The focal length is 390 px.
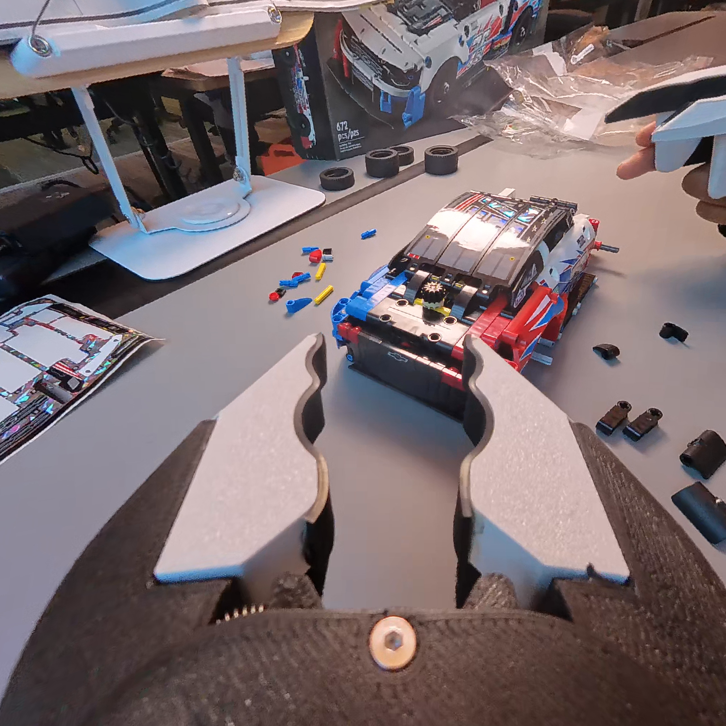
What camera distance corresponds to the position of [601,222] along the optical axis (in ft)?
1.213

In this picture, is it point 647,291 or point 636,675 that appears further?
point 647,291

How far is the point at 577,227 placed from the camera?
10.64 inches

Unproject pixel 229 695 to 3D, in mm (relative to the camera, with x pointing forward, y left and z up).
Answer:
(46, 15, -39)

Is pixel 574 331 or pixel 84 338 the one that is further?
pixel 84 338

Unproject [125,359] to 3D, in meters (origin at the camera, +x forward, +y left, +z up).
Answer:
(0.285, 0.163, 0.003)

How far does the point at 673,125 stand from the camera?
0.213 meters

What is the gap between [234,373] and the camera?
27.4 cm

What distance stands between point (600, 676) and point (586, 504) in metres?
0.031

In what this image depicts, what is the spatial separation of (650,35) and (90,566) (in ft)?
4.811

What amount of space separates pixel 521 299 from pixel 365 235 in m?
0.220

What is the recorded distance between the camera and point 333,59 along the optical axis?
0.503 metres

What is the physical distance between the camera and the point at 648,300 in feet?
0.907

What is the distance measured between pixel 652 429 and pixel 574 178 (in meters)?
0.370

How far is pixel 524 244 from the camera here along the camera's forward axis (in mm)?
222

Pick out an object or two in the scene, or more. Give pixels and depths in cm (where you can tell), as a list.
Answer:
- Lego race car (474, 262): 22.5 cm
- sticker sheet (5, 388): 28.1 cm
- grey table (182, 439)

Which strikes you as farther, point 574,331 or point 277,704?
point 574,331

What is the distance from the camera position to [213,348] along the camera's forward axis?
0.295 meters
